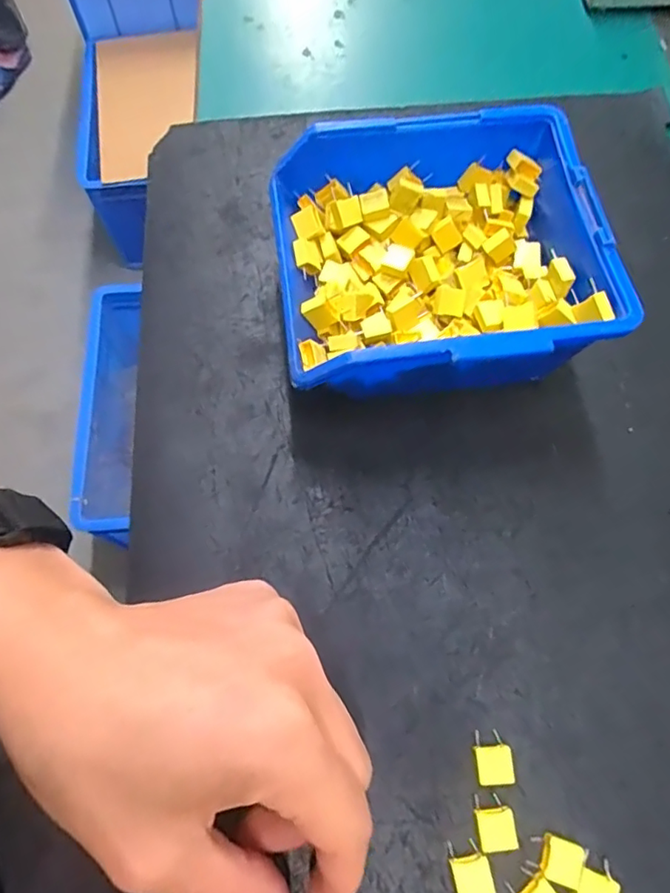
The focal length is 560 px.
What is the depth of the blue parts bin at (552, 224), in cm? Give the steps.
Edge pixels: (280, 294), (637, 294)
Real span ~ 16.3 cm
Span in the image = 637 - 280 = 357 px
Depth = focal length * real span / span in the image = 560 * 16.3 / 357 = 25.6 cm
